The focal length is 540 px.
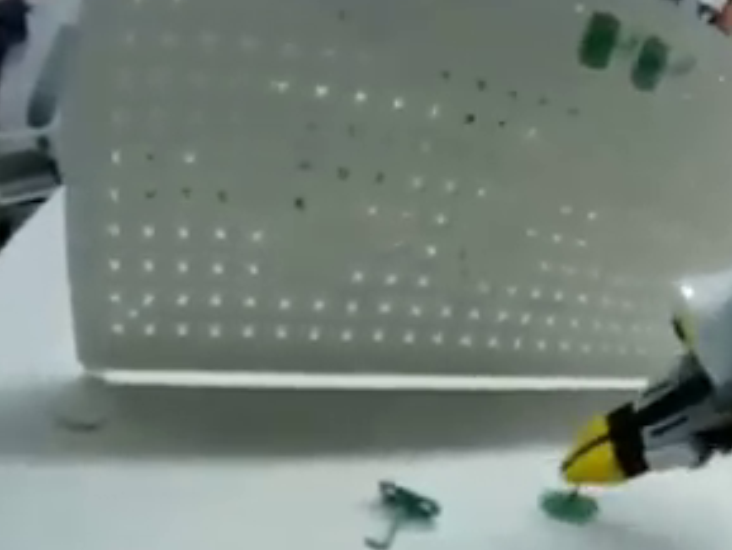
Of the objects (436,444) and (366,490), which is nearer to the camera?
(366,490)

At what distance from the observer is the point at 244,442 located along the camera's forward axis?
366 millimetres

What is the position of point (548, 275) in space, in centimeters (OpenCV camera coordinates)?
(15.0, -0.2, 43.1)

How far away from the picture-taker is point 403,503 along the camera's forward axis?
1.082ft

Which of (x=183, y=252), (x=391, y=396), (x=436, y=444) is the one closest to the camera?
(x=183, y=252)

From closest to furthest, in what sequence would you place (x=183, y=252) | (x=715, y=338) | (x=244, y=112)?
(x=715, y=338) → (x=244, y=112) → (x=183, y=252)

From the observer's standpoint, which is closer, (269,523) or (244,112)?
(269,523)

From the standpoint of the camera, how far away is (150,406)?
1.246ft

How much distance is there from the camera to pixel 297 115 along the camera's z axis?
337mm

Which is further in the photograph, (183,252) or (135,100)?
(183,252)

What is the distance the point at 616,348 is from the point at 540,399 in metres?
0.099

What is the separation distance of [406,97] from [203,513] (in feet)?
0.957

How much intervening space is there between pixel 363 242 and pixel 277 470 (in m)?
0.169

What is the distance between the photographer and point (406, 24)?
32.1 centimetres

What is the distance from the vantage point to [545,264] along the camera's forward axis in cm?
42.7

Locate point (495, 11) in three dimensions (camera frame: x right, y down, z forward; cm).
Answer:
(7.5, -17.9, 32.4)

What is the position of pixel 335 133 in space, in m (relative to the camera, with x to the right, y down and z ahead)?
(-0.022, -0.093, 0.348)

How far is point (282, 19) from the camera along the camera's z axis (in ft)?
1.004

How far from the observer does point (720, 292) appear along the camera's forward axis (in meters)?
0.256

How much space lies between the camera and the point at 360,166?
0.362 meters

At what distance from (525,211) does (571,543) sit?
9.81 inches

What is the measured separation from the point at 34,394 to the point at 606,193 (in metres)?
0.486

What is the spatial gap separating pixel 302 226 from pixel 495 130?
0.149 metres
